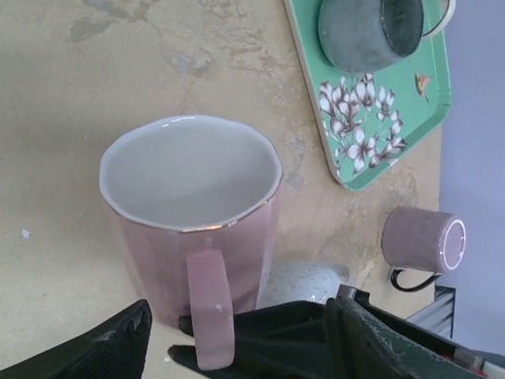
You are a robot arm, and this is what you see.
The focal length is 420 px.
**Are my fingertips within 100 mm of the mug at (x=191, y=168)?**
yes

